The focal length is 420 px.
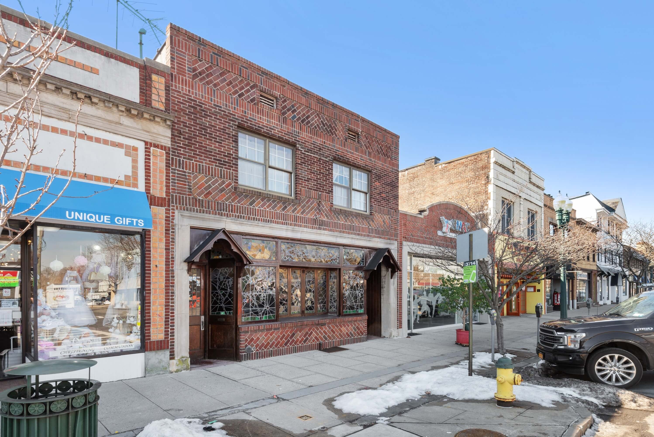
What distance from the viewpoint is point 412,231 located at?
15.3 metres

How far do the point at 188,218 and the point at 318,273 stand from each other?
4531 mm

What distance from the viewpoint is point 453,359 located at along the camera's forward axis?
10.4 metres

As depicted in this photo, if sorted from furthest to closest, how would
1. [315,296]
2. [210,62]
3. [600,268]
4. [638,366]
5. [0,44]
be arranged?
1. [600,268]
2. [315,296]
3. [210,62]
4. [638,366]
5. [0,44]

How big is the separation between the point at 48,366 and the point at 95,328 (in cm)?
413

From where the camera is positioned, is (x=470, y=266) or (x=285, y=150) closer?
(x=470, y=266)

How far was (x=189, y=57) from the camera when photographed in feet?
30.3

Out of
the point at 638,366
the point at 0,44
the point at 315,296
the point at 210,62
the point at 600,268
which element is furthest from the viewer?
the point at 600,268

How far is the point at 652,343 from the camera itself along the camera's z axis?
8008 millimetres

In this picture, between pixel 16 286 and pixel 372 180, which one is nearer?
pixel 16 286

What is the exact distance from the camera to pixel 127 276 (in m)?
8.07

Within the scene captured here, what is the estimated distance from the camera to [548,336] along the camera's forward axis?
350 inches

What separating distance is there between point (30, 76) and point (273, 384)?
21.5 feet

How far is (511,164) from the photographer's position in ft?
74.8

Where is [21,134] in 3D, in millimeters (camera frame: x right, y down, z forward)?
(-4743, -1304, 6586)

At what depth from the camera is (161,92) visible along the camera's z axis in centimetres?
868

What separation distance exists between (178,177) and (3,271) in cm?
337

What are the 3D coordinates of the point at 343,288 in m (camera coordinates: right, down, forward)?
(0.50, 2.07, 12.62)

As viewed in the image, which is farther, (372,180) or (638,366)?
(372,180)

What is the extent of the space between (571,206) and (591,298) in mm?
27060

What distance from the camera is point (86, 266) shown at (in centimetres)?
758

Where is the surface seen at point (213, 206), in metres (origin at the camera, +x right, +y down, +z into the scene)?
(-2.49, -0.27, 9.29)

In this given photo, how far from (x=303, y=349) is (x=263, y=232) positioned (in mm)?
3241
